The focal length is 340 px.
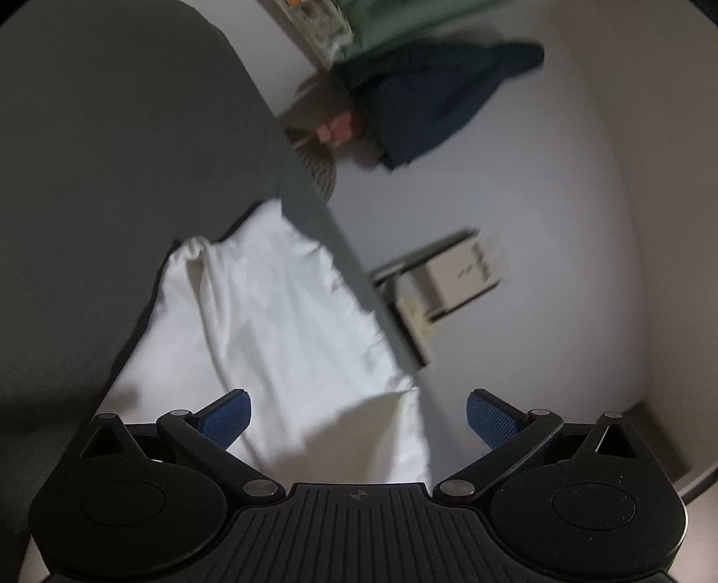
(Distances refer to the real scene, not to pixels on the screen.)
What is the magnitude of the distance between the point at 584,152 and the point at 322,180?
151.4 centimetres

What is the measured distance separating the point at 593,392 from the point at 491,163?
1.909 metres

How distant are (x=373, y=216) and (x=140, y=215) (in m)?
1.613

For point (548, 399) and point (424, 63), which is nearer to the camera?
point (424, 63)

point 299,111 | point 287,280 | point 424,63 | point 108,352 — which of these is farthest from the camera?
point 299,111

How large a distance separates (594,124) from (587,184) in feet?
1.246

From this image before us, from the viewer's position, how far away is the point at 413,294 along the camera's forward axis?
1.821m

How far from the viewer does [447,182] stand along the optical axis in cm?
162.3

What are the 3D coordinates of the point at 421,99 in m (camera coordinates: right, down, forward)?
(0.260, -0.844, 1.132)

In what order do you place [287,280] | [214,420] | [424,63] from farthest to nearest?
[424,63], [287,280], [214,420]

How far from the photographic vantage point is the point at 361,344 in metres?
0.492

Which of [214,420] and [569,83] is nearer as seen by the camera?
[214,420]

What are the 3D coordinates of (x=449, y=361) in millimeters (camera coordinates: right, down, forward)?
(578, 302, 2018)

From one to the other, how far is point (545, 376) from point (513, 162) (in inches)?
56.28

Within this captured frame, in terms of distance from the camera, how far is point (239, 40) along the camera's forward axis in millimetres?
664

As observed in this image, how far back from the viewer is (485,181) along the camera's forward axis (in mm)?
1605

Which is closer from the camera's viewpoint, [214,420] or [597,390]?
[214,420]

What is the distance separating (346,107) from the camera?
1321 millimetres

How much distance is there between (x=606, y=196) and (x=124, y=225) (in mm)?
2250

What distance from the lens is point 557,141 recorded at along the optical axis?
145.1 centimetres

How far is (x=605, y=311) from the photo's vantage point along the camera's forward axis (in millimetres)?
1860

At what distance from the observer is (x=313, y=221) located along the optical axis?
0.518 m

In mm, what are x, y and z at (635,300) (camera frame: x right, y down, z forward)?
(2003, -86, 1806)
